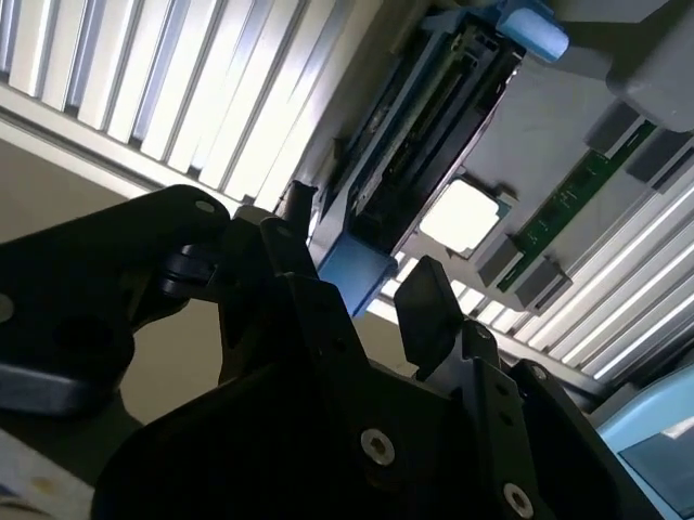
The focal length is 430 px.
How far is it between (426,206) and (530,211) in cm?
18.9

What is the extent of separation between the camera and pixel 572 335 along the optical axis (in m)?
0.358

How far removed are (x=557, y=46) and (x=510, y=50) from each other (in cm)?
1.4

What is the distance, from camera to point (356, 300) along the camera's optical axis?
14.4 cm

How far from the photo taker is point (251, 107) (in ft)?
0.865

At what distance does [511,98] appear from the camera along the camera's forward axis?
25.4 cm

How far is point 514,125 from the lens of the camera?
0.860ft

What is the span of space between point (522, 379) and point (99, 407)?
0.094 m

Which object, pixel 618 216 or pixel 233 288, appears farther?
pixel 618 216

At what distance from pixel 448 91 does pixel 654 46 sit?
0.061 m

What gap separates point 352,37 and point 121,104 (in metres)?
0.147

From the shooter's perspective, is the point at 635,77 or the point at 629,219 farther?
the point at 629,219

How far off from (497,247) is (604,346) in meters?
0.155

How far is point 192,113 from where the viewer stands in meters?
0.265

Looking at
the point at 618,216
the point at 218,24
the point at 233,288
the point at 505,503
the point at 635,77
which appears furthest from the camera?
the point at 618,216

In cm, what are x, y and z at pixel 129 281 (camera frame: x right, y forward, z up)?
(-4.0, 7.9, -0.3)

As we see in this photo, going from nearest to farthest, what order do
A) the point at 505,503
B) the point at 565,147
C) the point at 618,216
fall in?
the point at 505,503
the point at 565,147
the point at 618,216

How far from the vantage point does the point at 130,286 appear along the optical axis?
0.263 ft

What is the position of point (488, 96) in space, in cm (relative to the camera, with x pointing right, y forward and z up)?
(3.9, 11.7, 4.6)

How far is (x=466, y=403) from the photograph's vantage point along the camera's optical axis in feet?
0.286

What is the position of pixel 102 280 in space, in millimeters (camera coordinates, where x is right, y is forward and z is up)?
(-41, 70, -3)

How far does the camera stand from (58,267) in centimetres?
6.9
